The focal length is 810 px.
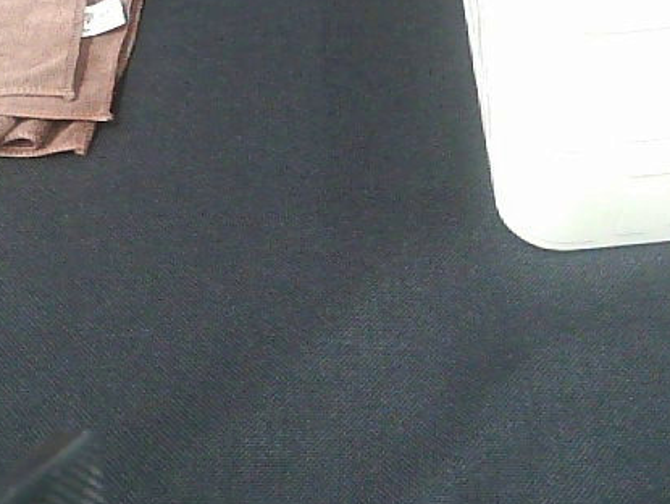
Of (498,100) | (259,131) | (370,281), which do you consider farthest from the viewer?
(259,131)

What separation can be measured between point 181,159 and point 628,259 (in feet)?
0.802

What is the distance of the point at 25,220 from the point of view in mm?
445

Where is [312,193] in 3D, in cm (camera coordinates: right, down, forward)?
(-1.2, -3.1, 43.2)

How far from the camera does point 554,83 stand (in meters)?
0.289

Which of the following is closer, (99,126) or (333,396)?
(333,396)

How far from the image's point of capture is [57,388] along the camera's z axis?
38.4 centimetres

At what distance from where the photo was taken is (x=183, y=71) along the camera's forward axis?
497 millimetres

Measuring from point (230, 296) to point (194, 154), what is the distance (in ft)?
0.322

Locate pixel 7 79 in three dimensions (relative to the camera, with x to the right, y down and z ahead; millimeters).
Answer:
(-184, -97, 481)

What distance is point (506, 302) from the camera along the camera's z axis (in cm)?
38.0

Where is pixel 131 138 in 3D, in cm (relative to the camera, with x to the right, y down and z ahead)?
(-11.4, -6.4, 47.1)

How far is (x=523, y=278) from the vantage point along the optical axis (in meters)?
0.386

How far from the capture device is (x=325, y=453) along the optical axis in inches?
13.74

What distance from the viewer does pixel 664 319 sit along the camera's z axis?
36.4 centimetres

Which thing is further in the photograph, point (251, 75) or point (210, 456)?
point (251, 75)

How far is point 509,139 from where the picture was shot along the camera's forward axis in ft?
1.107

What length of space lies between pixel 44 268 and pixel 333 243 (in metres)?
0.146

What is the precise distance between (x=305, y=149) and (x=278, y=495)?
19.3 cm

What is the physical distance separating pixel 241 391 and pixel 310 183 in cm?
12.3

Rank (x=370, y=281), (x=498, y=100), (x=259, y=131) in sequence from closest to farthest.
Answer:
(x=498, y=100)
(x=370, y=281)
(x=259, y=131)

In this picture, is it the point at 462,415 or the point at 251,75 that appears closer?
the point at 462,415

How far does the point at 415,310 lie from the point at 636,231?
4.35 inches
